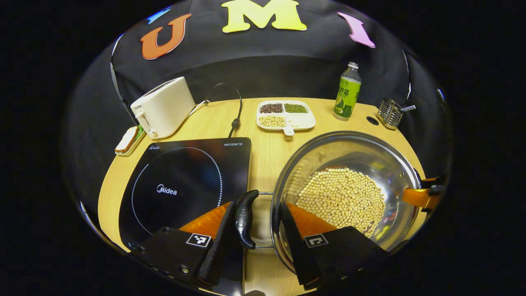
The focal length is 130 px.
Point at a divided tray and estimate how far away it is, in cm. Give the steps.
Position in the image: (285, 115)
Edges: (256, 117), (315, 119)
Size in pixels = sqrt((315 - 256)^2 + (119 - 117)^2) = 59 px
Physical size: about 15.7 cm
Depth = focal length * physical size / size in pixels = 130 * 15.7 / 59 = 34.6 cm
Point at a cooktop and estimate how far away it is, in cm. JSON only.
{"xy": [185, 185], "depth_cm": 17.0}
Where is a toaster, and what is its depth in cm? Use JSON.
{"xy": [164, 107], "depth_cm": 27.2}
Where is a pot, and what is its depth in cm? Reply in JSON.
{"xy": [349, 193], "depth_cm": 17.0}
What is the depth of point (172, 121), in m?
0.316
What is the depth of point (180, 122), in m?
0.357
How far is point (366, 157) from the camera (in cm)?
18.2
